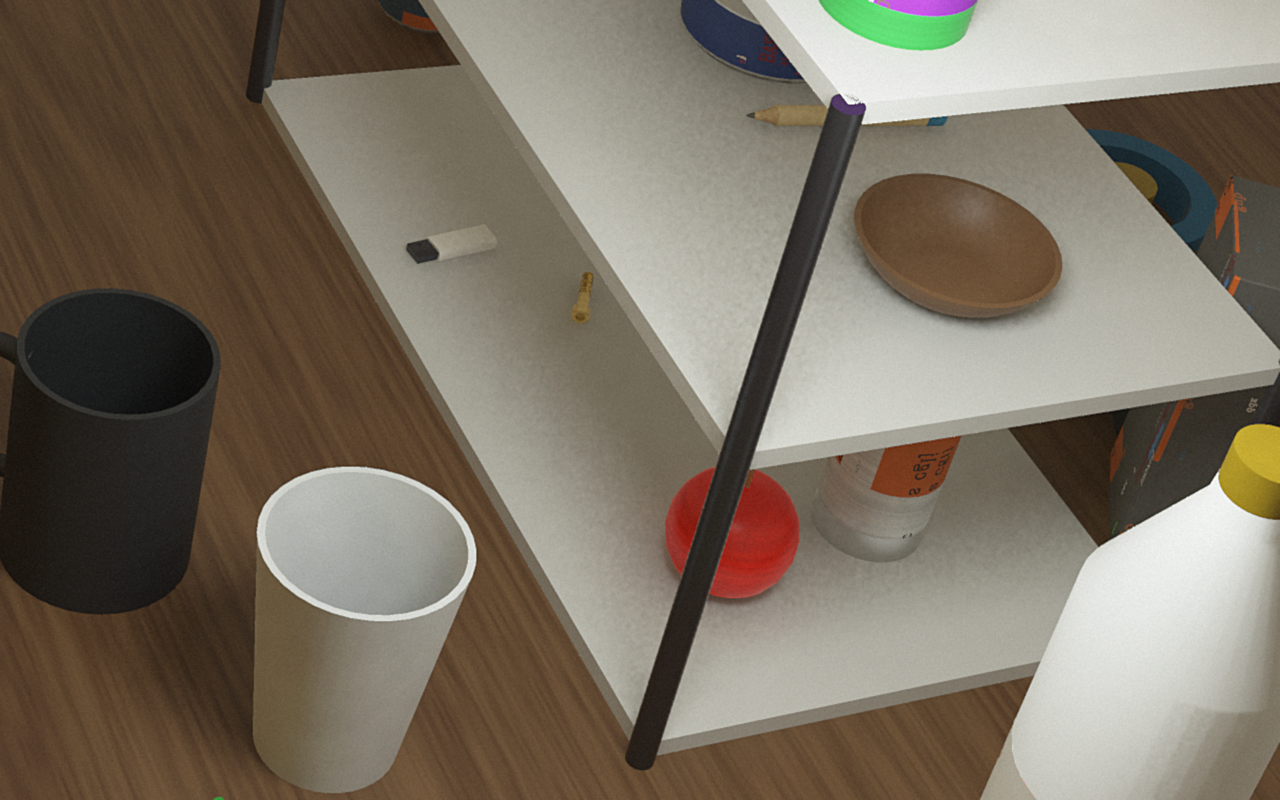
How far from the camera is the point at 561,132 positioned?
1.239m

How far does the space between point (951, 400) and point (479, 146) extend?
0.433m

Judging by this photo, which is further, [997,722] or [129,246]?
[129,246]

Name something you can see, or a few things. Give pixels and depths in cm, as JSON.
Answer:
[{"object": "bowl", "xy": [956, 245], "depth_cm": 123.2}, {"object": "cup", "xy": [340, 660], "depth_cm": 109.5}]

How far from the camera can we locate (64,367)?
3.968 ft

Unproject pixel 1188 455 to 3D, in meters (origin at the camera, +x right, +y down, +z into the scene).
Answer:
(0.256, 0.026, 1.328)

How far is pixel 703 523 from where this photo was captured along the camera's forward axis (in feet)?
3.666

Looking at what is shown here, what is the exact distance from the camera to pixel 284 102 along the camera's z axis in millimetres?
1500

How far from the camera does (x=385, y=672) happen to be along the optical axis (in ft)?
3.622

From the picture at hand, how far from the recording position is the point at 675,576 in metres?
1.287

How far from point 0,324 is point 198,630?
0.212 m

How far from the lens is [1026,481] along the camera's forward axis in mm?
1394

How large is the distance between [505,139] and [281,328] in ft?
0.672

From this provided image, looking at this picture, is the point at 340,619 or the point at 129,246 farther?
the point at 129,246

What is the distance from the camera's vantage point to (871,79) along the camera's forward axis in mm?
1010

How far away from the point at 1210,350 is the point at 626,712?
0.295 m

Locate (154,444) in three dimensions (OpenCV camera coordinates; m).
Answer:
(-0.196, 0.018, 1.150)

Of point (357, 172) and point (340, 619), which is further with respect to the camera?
point (357, 172)
